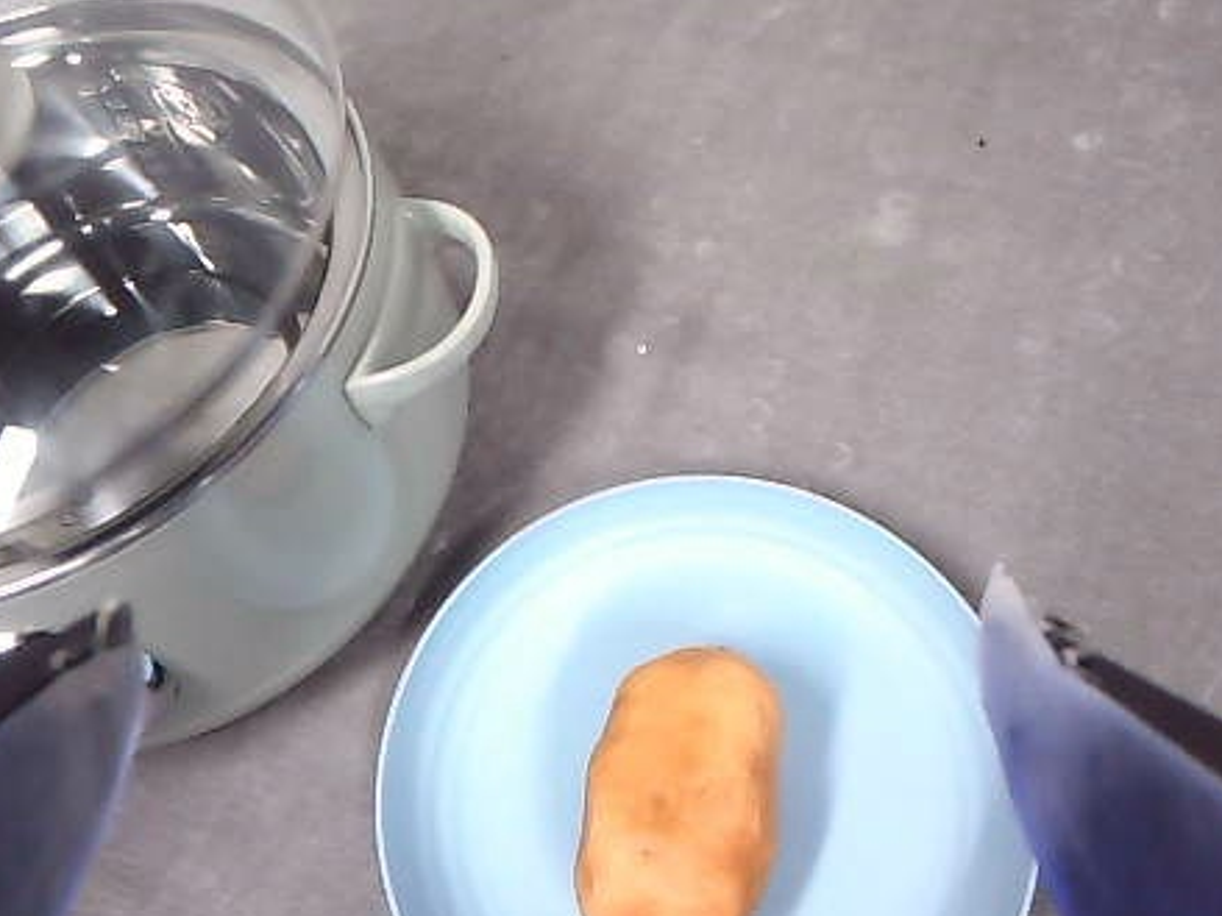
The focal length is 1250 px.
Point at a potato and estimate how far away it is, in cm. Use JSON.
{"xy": [677, 803], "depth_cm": 34.7}
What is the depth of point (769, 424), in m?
0.469
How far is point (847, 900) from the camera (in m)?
0.375
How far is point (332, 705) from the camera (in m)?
0.440
